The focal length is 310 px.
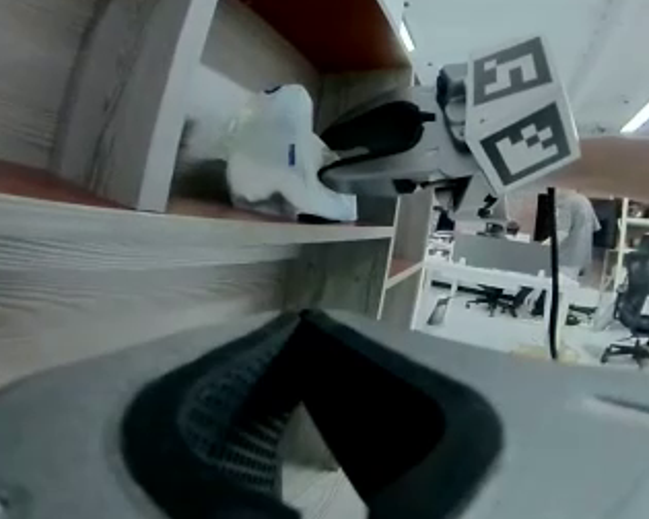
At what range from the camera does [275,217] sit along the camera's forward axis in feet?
0.66

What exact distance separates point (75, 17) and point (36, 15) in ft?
0.09

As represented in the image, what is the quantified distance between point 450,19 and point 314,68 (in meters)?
2.79

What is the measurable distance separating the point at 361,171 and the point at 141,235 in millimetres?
176

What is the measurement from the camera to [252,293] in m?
0.37

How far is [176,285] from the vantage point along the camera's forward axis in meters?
0.27

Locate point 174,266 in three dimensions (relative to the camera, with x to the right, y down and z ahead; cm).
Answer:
(-13.1, 1.1, 26.2)

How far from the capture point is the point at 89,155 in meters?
0.12

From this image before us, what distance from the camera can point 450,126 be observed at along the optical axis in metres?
0.21

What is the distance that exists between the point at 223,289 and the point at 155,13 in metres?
0.27

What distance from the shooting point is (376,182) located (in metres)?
0.24

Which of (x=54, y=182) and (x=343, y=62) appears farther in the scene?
(x=343, y=62)

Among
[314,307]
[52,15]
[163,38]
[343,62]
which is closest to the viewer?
[163,38]

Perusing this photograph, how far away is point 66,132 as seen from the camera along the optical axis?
13.4 centimetres

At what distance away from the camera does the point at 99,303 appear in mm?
211

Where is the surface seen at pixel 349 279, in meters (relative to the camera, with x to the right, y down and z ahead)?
(0.030, 0.025, 0.394)

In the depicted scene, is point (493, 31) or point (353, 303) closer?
point (353, 303)

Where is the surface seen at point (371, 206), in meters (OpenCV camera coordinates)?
(0.058, -0.062, 0.373)

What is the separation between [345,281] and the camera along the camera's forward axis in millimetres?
397

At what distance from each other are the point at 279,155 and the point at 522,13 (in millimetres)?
3033

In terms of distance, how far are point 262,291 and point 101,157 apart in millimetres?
290

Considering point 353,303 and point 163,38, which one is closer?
point 163,38

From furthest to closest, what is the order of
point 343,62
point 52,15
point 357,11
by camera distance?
point 343,62 → point 357,11 → point 52,15
